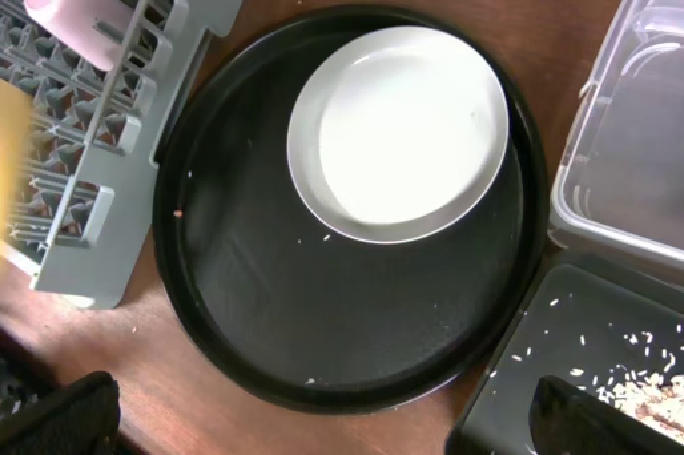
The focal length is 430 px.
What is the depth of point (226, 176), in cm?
43.8
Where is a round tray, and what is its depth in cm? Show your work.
Location: (342, 323)
Edge pixels: (171, 300), (531, 120)
Size in pixels = sqrt((531 - 171)^2 + (300 - 120)^2) = 402 px
Actual size ≈ 36.1 cm
Depth = focal length * actual size / size in pixels = 430 * 36.1 / 402 = 38.6 cm
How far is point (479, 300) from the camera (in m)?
0.346
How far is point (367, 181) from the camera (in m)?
0.387
